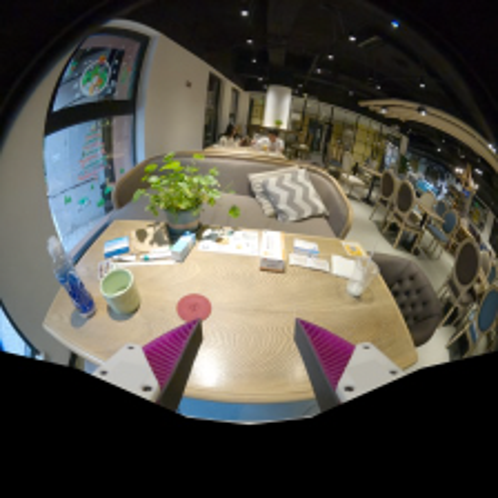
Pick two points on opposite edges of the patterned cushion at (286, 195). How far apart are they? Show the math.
Real span ~ 43.1 cm
Opposite edges: (259, 200), (314, 191)
Span in pixels = sqrt((314 - 259)**2 + (200 - 191)**2) = 56 px
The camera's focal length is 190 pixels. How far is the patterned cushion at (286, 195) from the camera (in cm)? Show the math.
Depth = focal length * real span / span in pixels = 190 * 43.1 / 56 = 146.2 cm
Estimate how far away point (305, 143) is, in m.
5.338
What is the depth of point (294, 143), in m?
4.972
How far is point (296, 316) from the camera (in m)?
0.477
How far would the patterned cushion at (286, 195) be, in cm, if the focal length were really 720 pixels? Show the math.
Depth = focal length * real span / span in pixels = 720 * 43.1 / 56 = 554.1 cm
